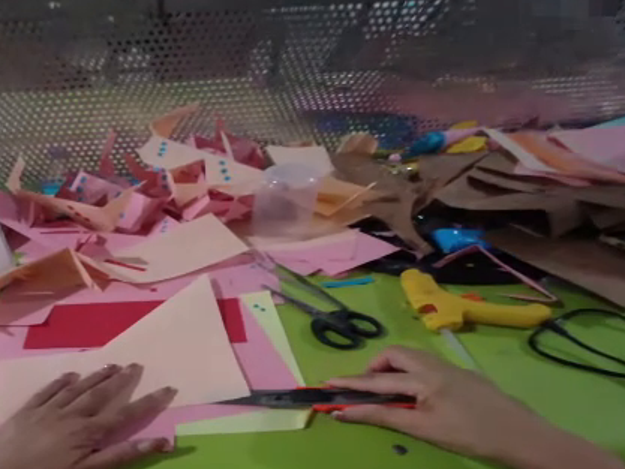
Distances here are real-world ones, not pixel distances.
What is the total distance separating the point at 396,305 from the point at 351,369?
12.4 cm

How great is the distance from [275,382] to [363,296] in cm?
17.9

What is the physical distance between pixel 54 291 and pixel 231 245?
0.691ft

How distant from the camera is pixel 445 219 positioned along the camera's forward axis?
66.7 cm

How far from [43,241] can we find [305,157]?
15.51 inches

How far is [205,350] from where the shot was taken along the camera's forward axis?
0.396 m

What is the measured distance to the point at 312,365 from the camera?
1.323 feet

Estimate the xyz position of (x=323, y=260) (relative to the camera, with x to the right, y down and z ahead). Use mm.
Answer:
(12, 38, 566)

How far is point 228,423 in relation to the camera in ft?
1.055

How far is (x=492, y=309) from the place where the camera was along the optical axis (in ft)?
1.621

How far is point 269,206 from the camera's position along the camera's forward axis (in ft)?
2.095

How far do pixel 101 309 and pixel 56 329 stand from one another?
5.3 cm

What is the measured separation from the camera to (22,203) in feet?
1.759

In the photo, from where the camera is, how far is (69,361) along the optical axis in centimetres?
35.3

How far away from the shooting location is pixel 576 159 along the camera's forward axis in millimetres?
846

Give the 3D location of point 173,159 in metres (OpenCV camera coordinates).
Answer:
(-0.164, -0.119, 0.587)

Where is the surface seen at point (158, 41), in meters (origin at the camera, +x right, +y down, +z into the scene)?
(-0.567, -0.897, 1.910)
